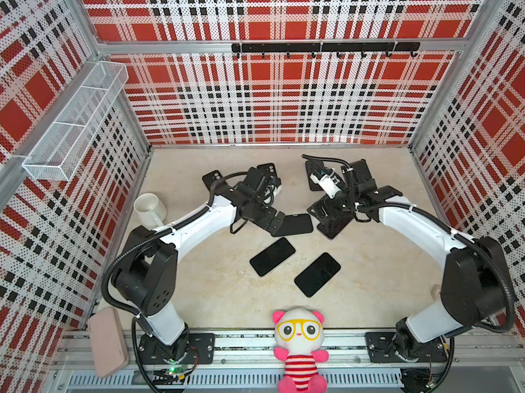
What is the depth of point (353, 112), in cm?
116.3
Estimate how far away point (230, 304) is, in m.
0.825
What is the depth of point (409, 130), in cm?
122.0
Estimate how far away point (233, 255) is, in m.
0.922
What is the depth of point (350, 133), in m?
1.250
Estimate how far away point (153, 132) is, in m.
1.222
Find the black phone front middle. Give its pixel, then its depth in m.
(281, 249), 0.930 m
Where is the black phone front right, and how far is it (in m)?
(320, 272), 0.877 m
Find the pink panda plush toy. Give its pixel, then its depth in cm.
(299, 333), 70.4 cm
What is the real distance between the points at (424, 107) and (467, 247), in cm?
81.8
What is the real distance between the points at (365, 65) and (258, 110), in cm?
43.3
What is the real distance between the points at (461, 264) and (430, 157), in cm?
84.6
